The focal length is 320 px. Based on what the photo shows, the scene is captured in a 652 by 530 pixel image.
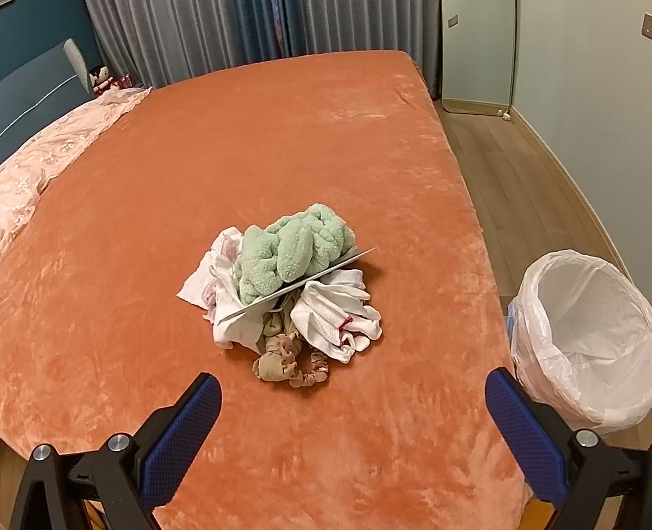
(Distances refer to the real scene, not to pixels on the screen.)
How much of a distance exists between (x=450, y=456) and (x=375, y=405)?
0.10m

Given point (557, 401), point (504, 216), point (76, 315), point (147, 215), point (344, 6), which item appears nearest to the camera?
point (557, 401)

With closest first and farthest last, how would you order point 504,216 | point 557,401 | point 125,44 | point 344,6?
point 557,401 < point 504,216 < point 344,6 < point 125,44

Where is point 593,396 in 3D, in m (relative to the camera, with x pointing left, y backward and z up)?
(-0.440, -0.365, -0.216)

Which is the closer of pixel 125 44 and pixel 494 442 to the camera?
pixel 494 442

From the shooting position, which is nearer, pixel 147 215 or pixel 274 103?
pixel 147 215

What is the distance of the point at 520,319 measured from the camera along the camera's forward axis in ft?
1.08

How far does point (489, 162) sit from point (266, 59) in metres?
1.48

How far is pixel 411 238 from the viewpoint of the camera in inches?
18.62

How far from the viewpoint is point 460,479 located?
25.3 cm

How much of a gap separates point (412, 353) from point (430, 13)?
2001 mm

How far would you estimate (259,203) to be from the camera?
0.58 metres

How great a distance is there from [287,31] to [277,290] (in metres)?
1.92

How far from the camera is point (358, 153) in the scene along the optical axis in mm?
650

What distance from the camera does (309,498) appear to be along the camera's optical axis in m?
0.26

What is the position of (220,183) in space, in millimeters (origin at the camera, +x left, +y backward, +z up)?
(229, -657, 175)

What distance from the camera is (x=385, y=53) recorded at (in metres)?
1.24

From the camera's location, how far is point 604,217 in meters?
0.95

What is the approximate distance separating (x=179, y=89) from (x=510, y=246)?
167.0 cm

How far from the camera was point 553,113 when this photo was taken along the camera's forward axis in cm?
124.3

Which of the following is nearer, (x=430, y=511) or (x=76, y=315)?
(x=430, y=511)

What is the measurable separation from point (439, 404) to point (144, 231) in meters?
0.61

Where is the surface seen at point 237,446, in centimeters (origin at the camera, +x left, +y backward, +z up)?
(10.1, -30.9, -19.8)
